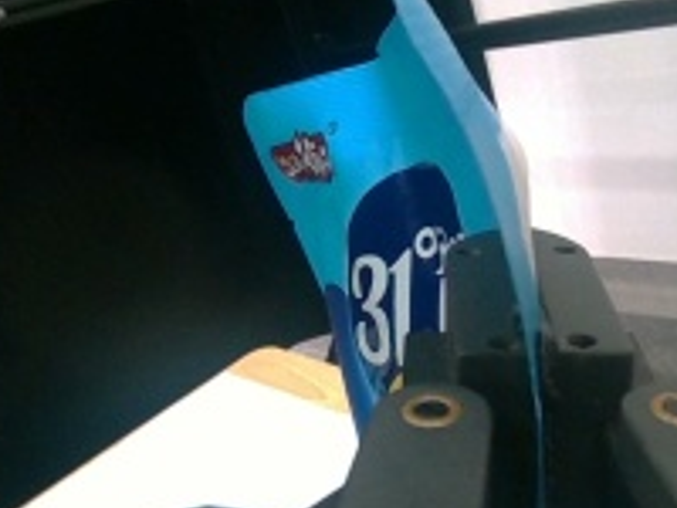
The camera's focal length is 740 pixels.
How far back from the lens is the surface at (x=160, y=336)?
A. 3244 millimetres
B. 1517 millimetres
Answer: B
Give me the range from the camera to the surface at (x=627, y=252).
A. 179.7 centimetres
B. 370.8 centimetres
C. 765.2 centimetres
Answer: A
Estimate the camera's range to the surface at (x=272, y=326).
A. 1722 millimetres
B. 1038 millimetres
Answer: A
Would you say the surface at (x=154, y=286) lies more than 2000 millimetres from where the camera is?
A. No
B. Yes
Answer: A
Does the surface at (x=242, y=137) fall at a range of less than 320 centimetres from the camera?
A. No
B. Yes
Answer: B
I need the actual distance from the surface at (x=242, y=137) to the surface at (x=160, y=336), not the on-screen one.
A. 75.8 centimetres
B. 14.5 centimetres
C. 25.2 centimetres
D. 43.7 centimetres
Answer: D
